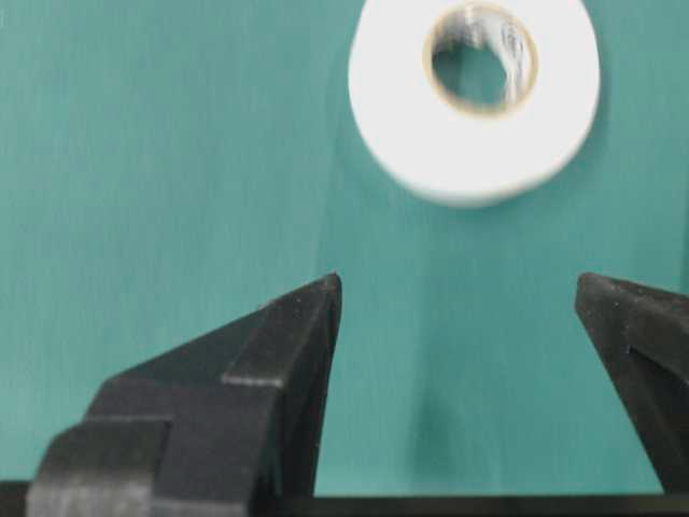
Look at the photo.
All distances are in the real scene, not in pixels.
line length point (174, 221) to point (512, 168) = 10.4 cm
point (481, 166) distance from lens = 20.7 cm
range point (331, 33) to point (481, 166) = 6.8 cm
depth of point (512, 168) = 20.7 cm
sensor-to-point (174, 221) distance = 21.7 cm
